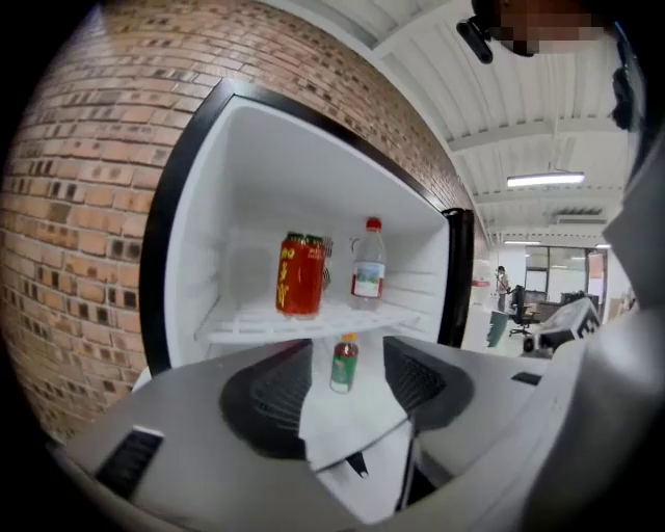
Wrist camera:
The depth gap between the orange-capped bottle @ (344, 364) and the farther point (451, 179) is 1.059 m.
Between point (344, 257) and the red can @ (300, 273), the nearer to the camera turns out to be the red can @ (300, 273).
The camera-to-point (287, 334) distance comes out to 0.150 m.
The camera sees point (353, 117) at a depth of 0.565 m.
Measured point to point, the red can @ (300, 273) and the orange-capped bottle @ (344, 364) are 0.228 m apart.
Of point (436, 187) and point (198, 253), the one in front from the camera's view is point (198, 253).
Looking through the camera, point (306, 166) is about 0.168 m away.
